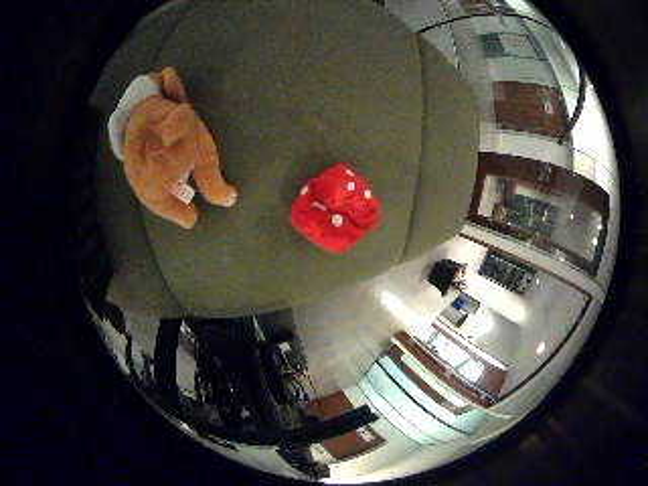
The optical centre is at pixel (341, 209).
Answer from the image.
What's the camera depth reading for the spot at x=408, y=104?
A) 27.5 cm B) 3.8 cm C) 14.2 cm D) 7.4 cm

A

Please tell me the depth of the spot at x=274, y=146 as seen from the camera.
A) 18.5 cm B) 30.0 cm C) 11.4 cm

A

Find the distance between the spot at x=373, y=96 and the camera.
A) 73.8 cm B) 23.3 cm C) 41.4 cm

B

Which one is more distant from the lens: the spot at x=452, y=286 or the spot at x=235, y=215?
A) the spot at x=235, y=215 B) the spot at x=452, y=286

B

Compute the norm of the vector from the spot at x=434, y=96 to the spot at x=408, y=104.
A) 9.8 cm B) 28.2 cm C) 19.8 cm D) 13.9 cm

D

How much distance separates the camera from the spot at x=286, y=163?
A) 12.6 cm B) 8.0 cm C) 20.0 cm D) 31.6 cm

C

From the camera, how far is the spot at x=434, y=96?
A) 56.1 cm B) 100.9 cm C) 31.2 cm

C

Taking depth into account, what's the distance between the spot at x=235, y=215 and the spot at x=274, y=146?
A) 11.0 cm B) 6.3 cm

A

